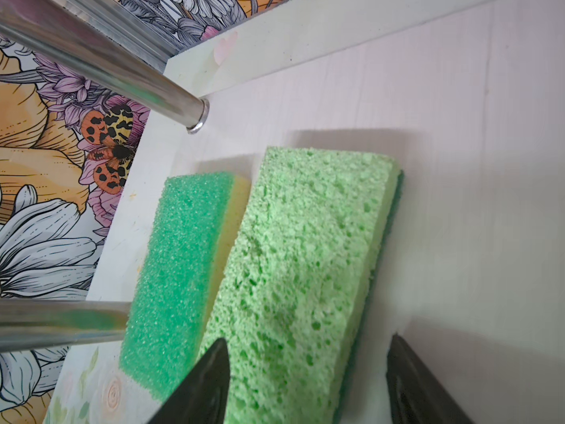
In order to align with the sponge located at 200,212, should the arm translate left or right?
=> left
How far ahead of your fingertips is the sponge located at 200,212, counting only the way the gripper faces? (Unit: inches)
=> 3.1
